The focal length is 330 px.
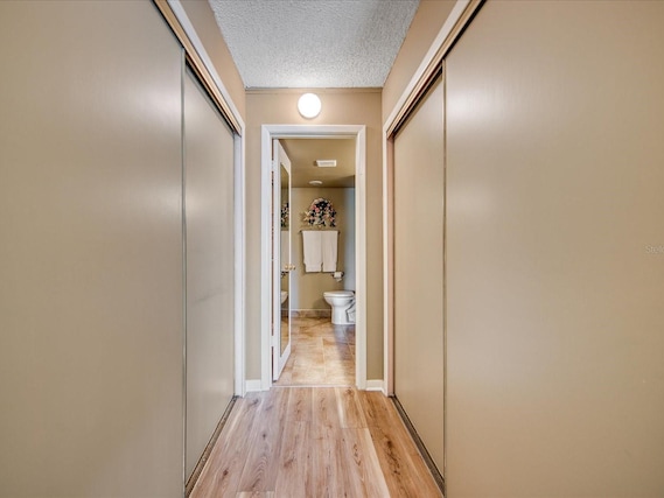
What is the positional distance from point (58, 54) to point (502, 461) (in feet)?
5.25

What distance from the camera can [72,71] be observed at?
71 centimetres

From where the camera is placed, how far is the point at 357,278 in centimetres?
265

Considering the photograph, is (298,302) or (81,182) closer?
(81,182)

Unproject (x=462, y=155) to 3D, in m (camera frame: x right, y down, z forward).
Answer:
(0.52, -0.37, 1.33)

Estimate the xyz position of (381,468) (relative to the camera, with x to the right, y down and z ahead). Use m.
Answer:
(0.25, 1.15, 1.71)

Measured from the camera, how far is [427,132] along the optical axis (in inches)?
70.4

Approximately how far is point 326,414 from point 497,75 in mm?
2142

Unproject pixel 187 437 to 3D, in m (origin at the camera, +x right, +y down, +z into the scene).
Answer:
(-0.69, 0.89, 1.50)

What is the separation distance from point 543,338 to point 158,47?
60.1 inches

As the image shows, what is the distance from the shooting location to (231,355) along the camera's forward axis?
234cm

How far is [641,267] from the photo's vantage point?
615 millimetres

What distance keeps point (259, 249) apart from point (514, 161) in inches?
77.3

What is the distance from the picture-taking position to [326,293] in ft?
16.5

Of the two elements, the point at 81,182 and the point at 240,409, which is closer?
the point at 81,182

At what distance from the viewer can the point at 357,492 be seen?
60.3 inches

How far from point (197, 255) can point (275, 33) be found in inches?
54.8

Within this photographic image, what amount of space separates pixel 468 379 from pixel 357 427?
3.61 feet

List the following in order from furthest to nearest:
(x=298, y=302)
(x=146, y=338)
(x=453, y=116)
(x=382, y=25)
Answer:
(x=298, y=302) → (x=382, y=25) → (x=453, y=116) → (x=146, y=338)

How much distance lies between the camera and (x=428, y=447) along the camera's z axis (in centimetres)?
177

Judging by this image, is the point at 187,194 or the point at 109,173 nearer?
the point at 109,173

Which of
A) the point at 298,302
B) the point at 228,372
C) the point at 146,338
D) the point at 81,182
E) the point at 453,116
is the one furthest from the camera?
the point at 298,302

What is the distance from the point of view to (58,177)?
0.67 metres
